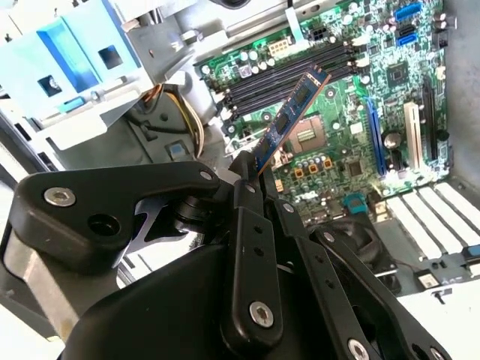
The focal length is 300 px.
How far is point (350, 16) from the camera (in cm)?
28.3
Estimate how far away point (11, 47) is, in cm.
16.5
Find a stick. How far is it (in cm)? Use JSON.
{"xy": [292, 113], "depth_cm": 13.6}
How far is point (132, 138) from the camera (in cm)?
36.0
